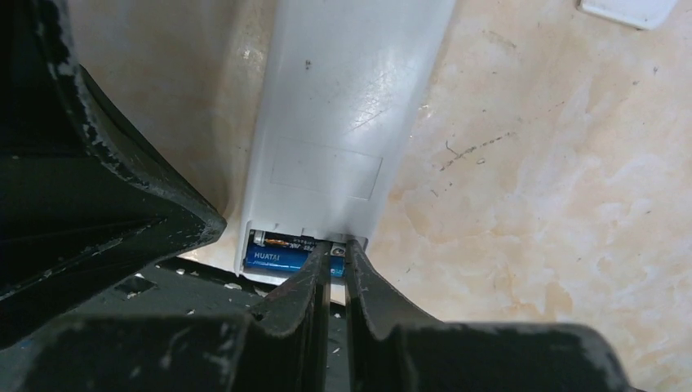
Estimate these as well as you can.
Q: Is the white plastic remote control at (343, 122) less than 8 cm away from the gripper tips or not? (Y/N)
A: Y
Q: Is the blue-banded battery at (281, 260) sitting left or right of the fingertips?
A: Left
